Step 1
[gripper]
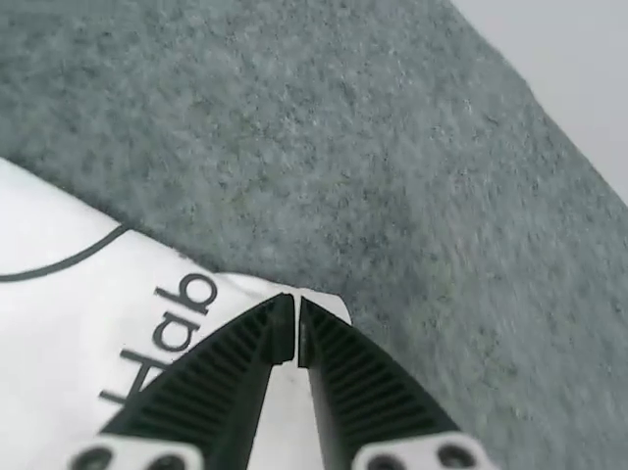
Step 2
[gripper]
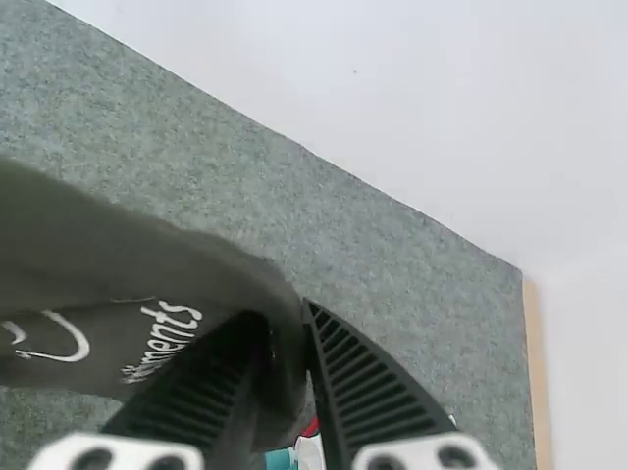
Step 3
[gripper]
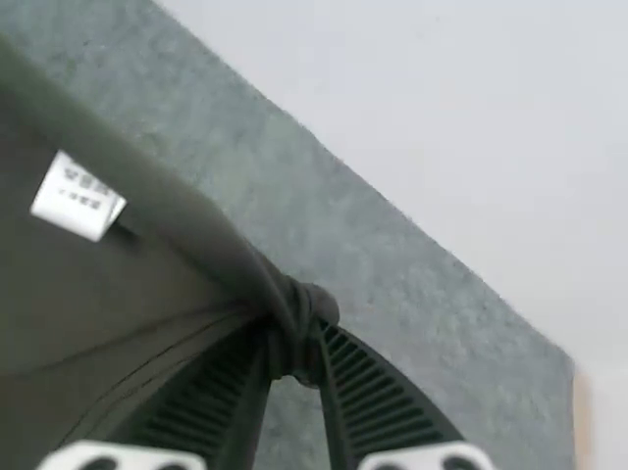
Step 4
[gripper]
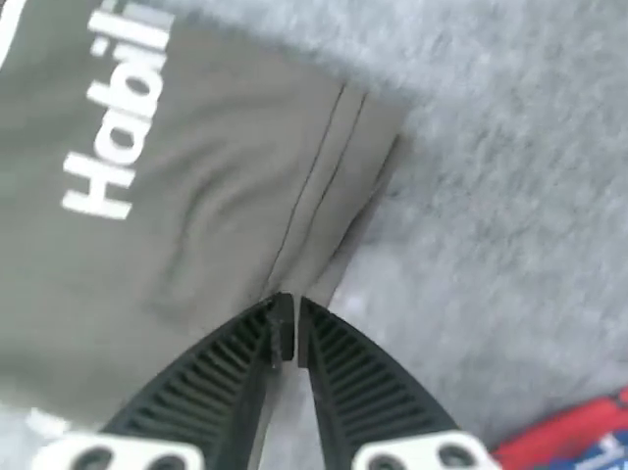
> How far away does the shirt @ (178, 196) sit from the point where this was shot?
Around 5.5 in
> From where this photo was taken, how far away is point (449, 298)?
Around 6.3 in
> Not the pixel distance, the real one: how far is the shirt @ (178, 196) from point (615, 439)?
Around 7.0 in
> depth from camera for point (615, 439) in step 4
Around 6.4 in
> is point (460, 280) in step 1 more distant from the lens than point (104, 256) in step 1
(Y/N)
Y
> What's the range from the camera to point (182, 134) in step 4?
Around 5.3 in
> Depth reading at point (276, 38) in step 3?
Around 12.2 in
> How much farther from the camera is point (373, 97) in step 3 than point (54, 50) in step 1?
6.3 in
